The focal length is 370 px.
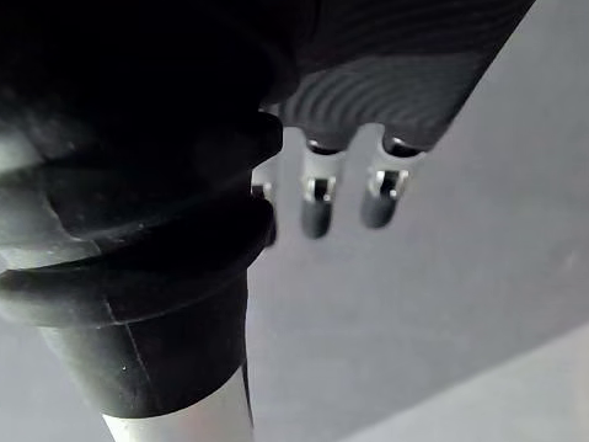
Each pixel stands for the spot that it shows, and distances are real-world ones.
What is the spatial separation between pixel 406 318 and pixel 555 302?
0.320 metres

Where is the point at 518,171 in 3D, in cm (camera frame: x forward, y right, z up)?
(60.2, 35.0, 7.5)

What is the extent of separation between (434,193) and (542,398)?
36.0cm

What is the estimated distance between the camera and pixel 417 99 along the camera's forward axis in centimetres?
8.7

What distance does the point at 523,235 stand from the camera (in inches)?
25.46

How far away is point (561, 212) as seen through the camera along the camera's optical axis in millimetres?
652

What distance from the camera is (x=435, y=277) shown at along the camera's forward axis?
2.054 feet

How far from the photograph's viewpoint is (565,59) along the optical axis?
22.11 inches

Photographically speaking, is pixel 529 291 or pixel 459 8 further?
pixel 529 291

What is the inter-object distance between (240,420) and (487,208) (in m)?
0.611

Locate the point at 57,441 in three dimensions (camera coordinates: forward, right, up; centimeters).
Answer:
(57.5, -39.9, -36.9)

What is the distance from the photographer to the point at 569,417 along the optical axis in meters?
0.517

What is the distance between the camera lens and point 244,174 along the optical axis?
66mm

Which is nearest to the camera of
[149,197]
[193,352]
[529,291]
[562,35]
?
[149,197]

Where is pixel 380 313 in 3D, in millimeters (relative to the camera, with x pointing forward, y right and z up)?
(618, 146, -156)

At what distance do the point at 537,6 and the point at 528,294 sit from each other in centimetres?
46.6

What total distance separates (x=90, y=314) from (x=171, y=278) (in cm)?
1.4

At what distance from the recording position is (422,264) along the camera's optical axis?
2.001ft

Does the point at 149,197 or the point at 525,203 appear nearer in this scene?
the point at 149,197

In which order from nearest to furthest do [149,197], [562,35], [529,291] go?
[149,197], [562,35], [529,291]

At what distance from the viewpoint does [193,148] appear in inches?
2.23

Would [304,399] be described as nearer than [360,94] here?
No

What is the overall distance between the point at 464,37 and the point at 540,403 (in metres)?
0.671
